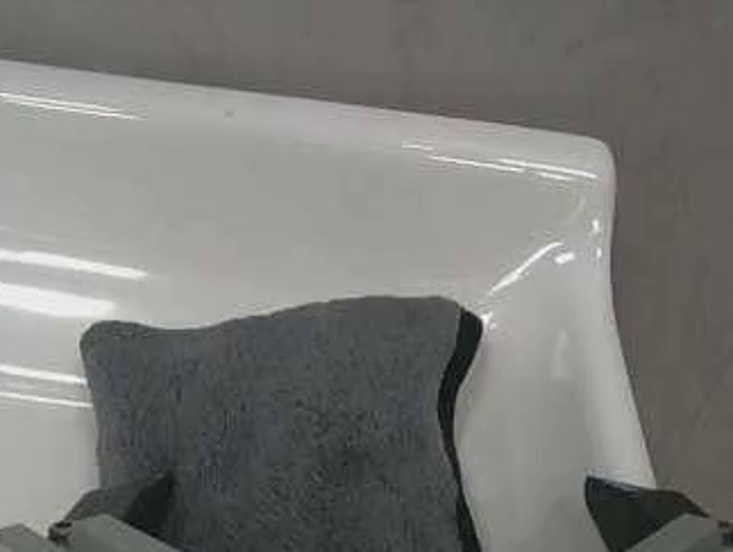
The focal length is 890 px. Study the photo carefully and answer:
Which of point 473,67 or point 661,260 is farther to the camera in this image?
point 661,260

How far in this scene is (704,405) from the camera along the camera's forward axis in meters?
0.394

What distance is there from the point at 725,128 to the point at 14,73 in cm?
24.0

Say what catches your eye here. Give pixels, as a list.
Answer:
- small dark grey folded towel [289,421]

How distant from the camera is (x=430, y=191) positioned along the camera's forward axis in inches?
11.31

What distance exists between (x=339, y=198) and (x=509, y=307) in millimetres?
65

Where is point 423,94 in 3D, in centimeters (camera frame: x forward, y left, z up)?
(30.4, -1.9, 6.2)

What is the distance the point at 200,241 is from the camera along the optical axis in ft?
0.953

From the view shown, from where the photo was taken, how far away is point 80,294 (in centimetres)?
28.5

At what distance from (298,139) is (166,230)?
5.2 cm

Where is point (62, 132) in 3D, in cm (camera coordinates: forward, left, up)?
(28.1, 9.8, 4.6)

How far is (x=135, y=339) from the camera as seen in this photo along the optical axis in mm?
259

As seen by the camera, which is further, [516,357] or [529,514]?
[516,357]

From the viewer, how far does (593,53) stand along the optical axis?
29.5 centimetres

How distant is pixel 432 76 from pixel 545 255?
2.85 inches

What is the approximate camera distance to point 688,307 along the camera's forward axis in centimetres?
36.0

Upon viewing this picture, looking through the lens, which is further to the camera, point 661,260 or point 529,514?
point 661,260

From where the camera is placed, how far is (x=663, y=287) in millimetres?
355
